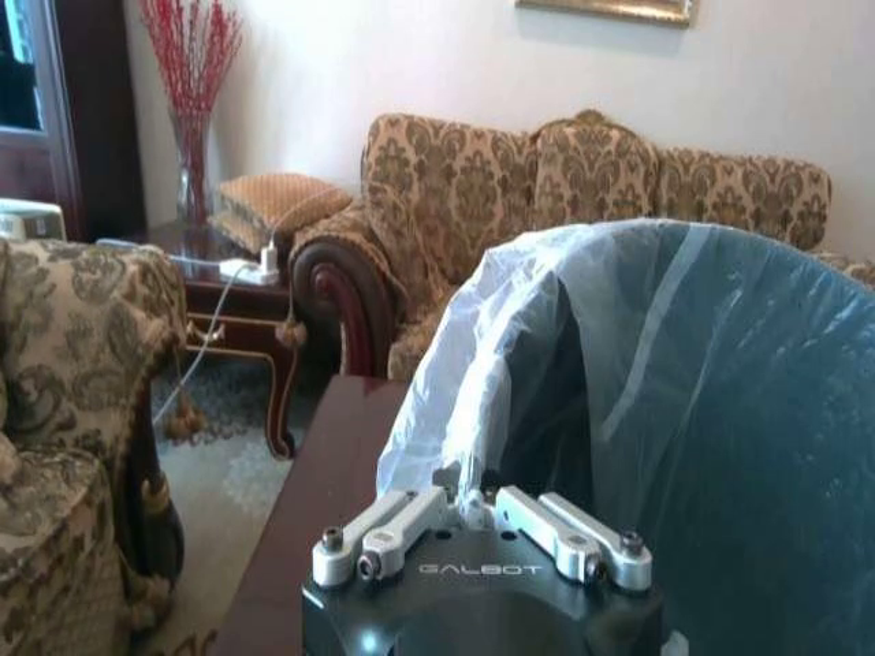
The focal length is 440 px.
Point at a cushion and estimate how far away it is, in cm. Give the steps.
Location: (773, 197)
Edges: (660, 172), (827, 211)
Apparent span = √((827 − 660)² + (211 − 172)²) = 171 px
True span ≈ 72.8 cm
Depth = focal length × true span ÷ apparent span = 440 × 72.8 ÷ 171 = 187.3 cm
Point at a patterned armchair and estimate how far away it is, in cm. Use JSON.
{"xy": [92, 315], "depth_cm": 86.4}
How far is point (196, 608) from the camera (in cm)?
110.6
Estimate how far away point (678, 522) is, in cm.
24.5
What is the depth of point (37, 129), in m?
1.818
